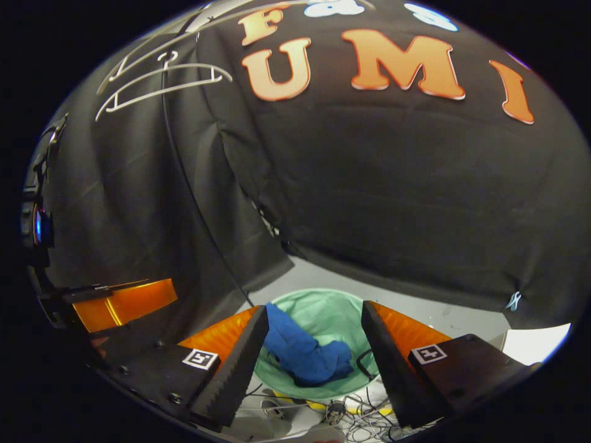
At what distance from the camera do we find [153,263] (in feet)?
2.633

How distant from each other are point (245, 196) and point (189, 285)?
0.653 m

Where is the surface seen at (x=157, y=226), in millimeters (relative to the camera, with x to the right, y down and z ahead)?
(-657, 23, 775)

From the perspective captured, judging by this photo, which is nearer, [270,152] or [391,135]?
[391,135]

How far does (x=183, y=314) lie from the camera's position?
0.897 m

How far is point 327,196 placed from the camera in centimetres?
84.5

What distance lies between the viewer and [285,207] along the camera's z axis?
3.367 ft

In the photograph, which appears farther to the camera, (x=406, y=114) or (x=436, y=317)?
(x=436, y=317)

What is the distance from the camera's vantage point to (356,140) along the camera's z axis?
623 mm

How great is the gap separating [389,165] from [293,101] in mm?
454

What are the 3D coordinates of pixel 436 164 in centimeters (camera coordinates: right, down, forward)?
(46.7, -22.2, 51.1)

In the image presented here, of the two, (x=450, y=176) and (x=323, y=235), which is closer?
(x=450, y=176)

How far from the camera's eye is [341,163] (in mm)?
713

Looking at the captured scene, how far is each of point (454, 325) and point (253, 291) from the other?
1.168m

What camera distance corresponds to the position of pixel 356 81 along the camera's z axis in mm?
469

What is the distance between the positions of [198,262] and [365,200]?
0.889 m

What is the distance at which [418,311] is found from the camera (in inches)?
31.59
